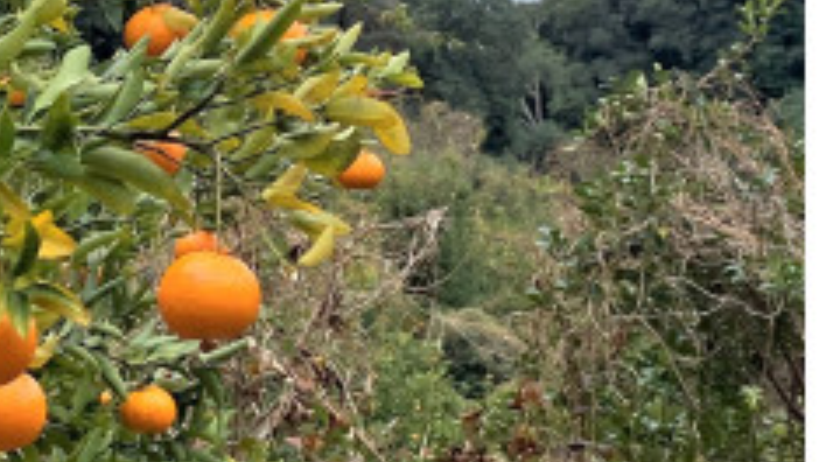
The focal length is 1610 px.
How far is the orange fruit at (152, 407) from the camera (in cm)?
140.3
